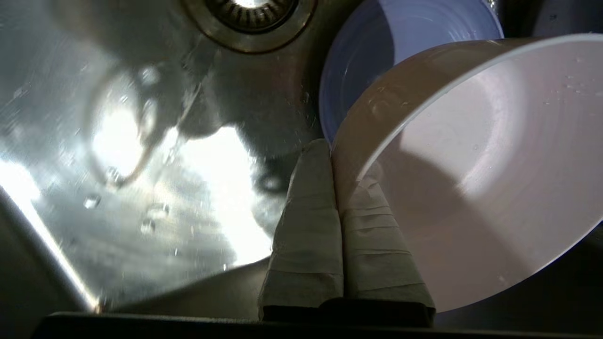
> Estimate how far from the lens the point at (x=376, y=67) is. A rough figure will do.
12 inches.
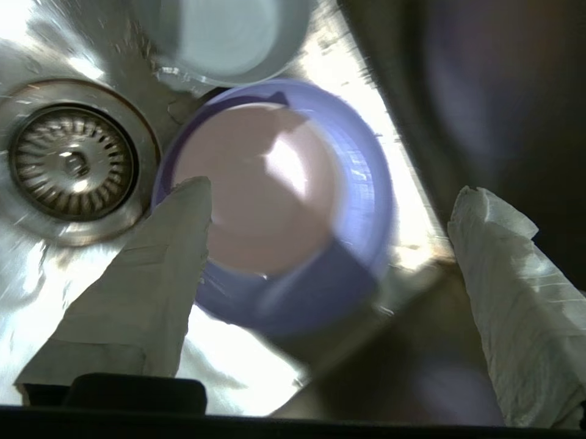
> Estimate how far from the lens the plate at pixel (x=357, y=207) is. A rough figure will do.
14 inches.
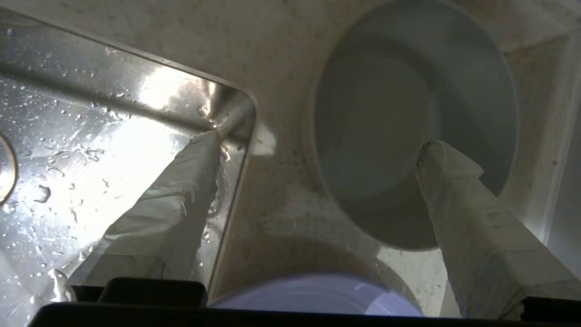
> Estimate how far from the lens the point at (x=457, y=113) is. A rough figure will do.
8 inches.
